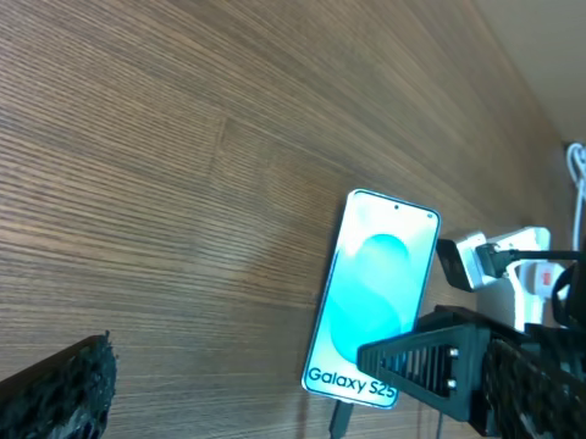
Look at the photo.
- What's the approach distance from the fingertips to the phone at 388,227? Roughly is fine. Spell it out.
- eighteen centimetres
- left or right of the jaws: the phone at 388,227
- right
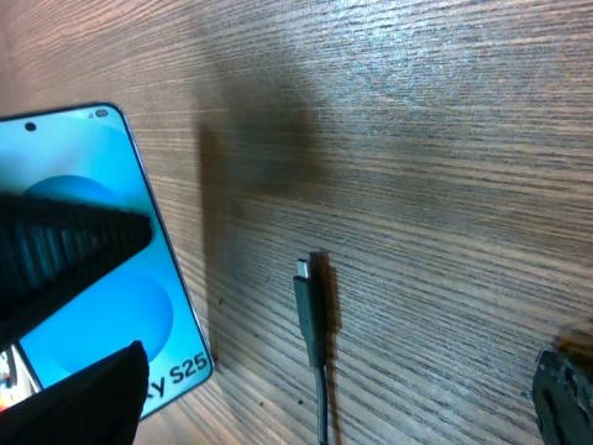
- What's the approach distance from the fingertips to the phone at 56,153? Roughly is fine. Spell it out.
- eight centimetres
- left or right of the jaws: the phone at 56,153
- left
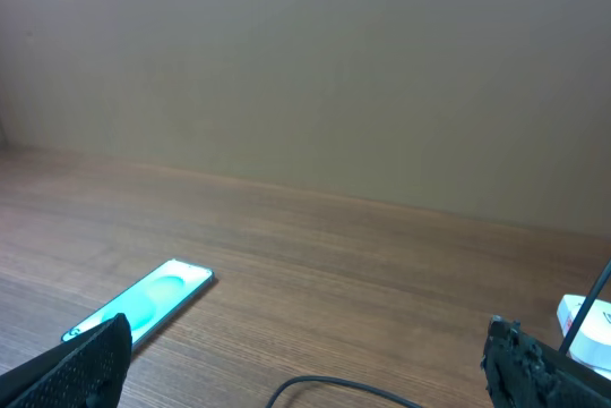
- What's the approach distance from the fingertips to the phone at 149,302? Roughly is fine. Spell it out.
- twenty-two centimetres
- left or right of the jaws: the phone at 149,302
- left
